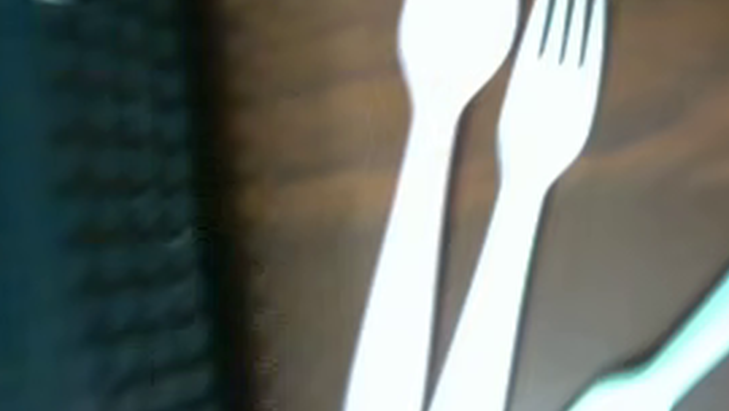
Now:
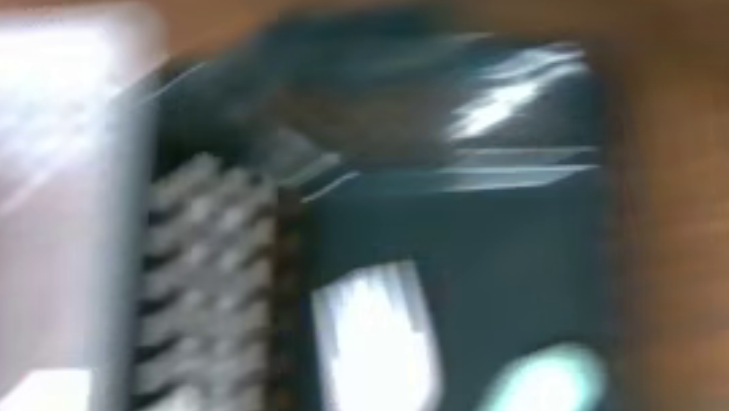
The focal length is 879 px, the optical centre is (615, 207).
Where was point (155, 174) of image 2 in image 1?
out of view
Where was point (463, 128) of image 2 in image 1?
out of view
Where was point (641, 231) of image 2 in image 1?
out of view
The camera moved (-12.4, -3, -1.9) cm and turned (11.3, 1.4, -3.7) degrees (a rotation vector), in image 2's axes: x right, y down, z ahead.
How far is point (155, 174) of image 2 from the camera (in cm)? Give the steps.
Same point in image 1: out of view, so can't triangulate
Depth: about 24.2 cm
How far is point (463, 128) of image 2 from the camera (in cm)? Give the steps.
Same point in image 1: out of view, so can't triangulate
Depth: about 26.8 cm
